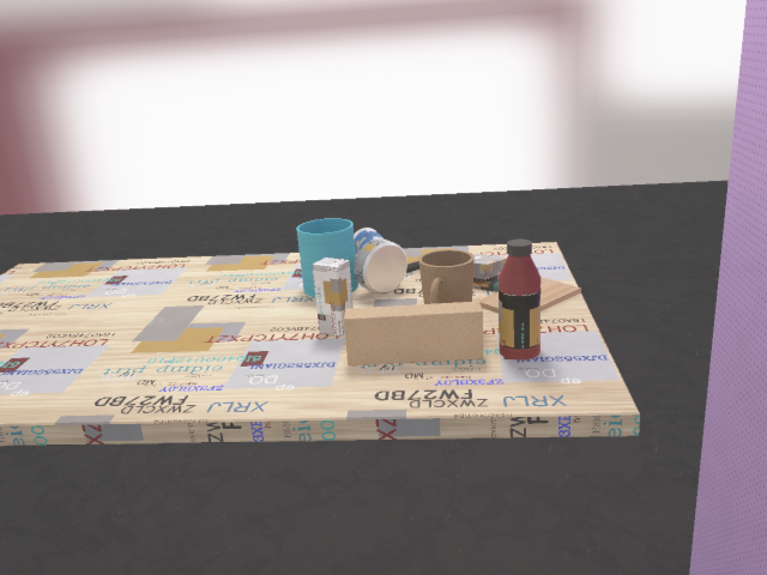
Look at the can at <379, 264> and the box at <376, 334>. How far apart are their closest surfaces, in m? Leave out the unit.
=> 0.192
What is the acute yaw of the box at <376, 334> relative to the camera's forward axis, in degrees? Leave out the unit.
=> 88
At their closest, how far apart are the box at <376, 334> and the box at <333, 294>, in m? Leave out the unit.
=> 0.059
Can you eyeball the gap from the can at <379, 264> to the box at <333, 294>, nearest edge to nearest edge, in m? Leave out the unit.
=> 0.100
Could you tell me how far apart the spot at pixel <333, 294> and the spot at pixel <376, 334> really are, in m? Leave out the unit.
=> 0.116
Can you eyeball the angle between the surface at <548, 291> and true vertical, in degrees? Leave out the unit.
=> 90
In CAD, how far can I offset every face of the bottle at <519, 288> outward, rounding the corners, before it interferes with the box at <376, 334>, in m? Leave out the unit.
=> 0.022
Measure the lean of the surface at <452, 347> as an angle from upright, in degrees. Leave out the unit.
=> 0
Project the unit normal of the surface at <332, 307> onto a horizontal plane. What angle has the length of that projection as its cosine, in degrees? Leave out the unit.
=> 0
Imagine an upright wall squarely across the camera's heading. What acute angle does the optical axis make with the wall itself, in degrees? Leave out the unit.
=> 70
